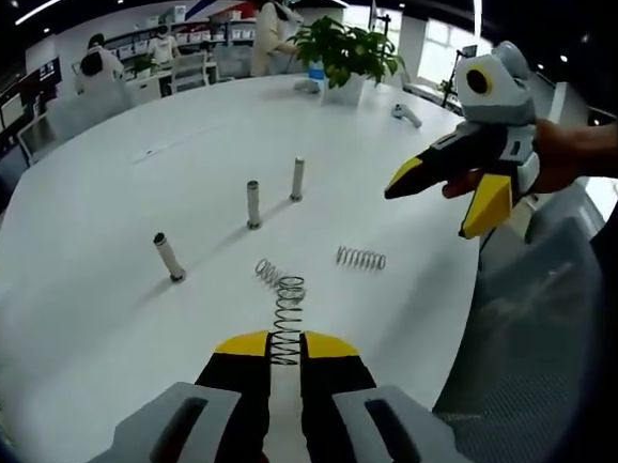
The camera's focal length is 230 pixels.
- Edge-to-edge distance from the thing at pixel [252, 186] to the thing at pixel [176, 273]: 8.8 centimetres
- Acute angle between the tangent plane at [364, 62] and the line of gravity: 23 deg
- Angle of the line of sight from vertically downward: 44 deg
